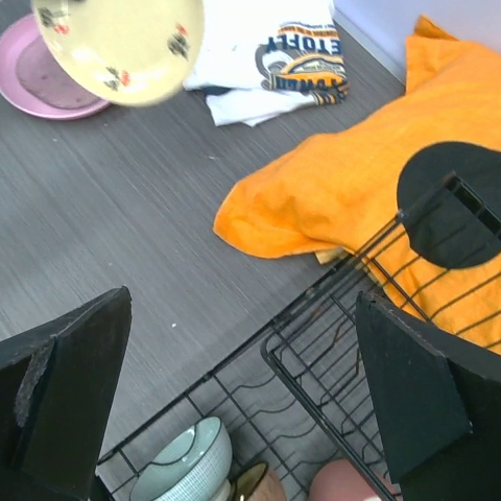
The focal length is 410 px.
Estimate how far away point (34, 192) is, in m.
0.544
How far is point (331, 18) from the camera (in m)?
0.625
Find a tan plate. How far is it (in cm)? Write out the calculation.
Pixel: (129, 51)
Opposite edges: (51, 53), (198, 53)
Apparent size = 198 - 51 = 147 px
Actual size ≈ 13.5 cm
Depth = focal length * actual size / apparent size = 410 * 13.5 / 147 = 37.7 cm
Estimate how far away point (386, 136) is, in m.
0.471
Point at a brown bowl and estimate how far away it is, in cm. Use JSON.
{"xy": [258, 484], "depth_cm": 35.0}
